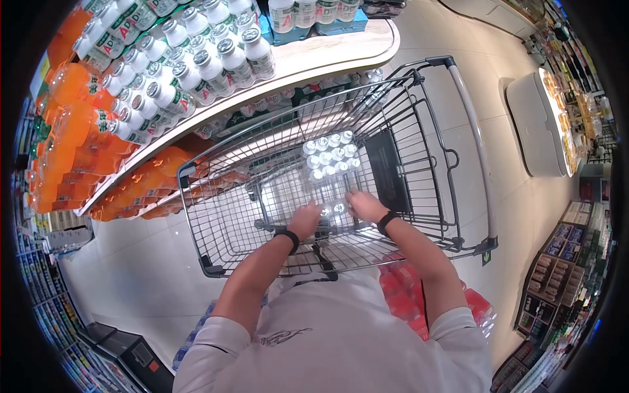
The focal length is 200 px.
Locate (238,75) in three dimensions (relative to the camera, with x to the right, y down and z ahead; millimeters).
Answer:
(-157, -238, 325)

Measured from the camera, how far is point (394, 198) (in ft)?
2.024

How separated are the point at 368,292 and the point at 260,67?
0.506 metres

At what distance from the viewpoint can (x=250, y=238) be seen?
0.793m

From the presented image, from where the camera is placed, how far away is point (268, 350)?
197 millimetres

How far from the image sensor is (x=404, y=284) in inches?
39.67

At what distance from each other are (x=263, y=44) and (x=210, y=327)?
1.546 ft

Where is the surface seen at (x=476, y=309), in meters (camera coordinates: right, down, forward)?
(0.645, 0.463, 0.533)

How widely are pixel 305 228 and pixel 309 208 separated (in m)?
0.062

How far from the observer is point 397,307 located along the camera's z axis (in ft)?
2.604

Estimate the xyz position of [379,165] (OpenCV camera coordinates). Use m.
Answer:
(0.203, -0.099, 0.649)

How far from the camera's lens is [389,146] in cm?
58.0

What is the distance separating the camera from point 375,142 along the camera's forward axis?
634mm

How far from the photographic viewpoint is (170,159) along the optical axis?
529 mm

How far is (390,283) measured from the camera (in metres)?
1.036

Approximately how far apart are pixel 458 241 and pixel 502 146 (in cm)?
152.8

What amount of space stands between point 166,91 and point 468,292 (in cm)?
121.1
